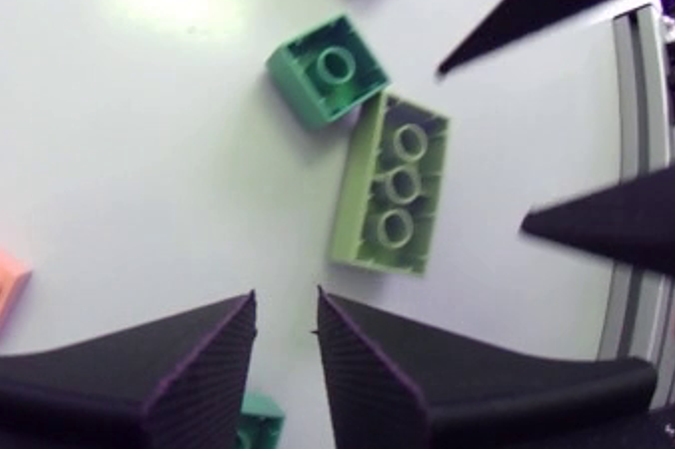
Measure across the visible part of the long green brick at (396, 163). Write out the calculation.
Actual span ≈ 6.1 cm
Edge pixels: (376, 267), (408, 103)
Span in pixels = √((408 - 376)² + (267 - 103)²) = 167 px
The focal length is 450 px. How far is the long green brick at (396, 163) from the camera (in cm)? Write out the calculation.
Distance from the camera = focal length × actual span / span in pixels = 450 × 6.1 / 167 = 16.4 cm
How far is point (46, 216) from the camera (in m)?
0.14
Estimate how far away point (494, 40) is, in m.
0.10
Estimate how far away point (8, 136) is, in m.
0.14
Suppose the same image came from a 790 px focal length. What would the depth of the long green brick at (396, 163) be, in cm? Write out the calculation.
Distance from the camera = focal length × actual span / span in pixels = 790 × 6.1 / 167 = 28.9 cm
